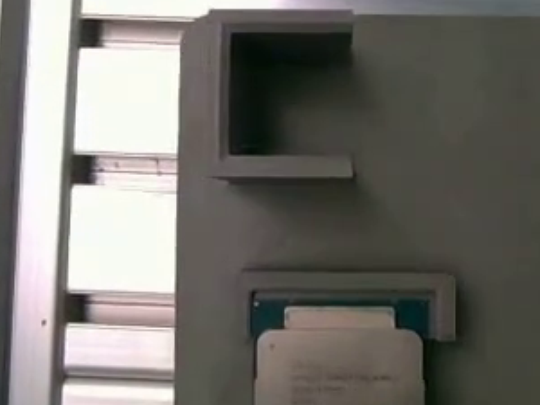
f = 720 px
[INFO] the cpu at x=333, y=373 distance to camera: 18.4 cm
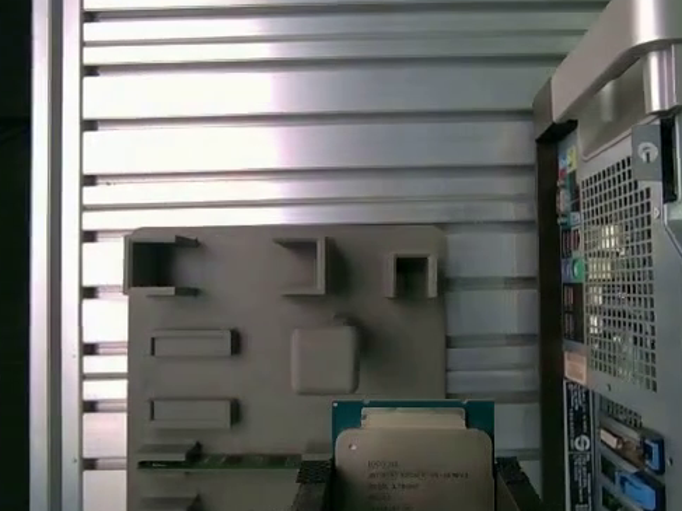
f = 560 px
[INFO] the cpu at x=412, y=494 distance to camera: 14.7 cm
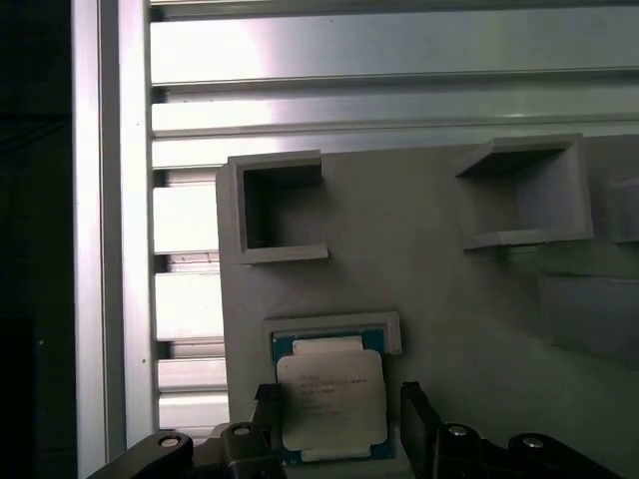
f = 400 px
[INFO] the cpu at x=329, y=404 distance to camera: 15.9 cm
